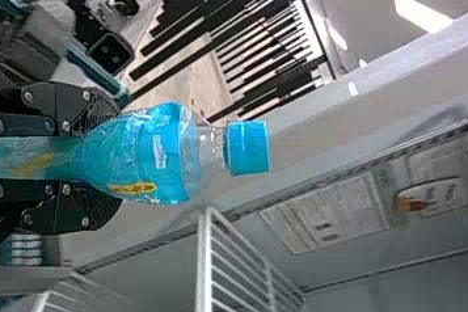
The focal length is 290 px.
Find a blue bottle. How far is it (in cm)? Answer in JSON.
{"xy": [151, 156], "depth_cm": 10.9}
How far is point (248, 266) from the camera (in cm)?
37.5
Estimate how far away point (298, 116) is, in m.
0.28
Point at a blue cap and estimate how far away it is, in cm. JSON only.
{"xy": [247, 144], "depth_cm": 11.2}
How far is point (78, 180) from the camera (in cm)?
13.1
